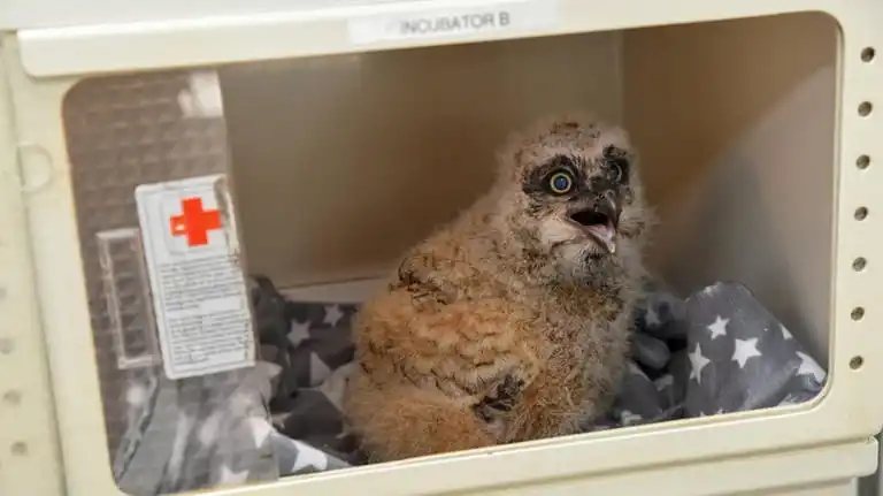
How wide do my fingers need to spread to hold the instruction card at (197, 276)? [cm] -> 6cm.
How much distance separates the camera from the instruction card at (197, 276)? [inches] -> 41in.
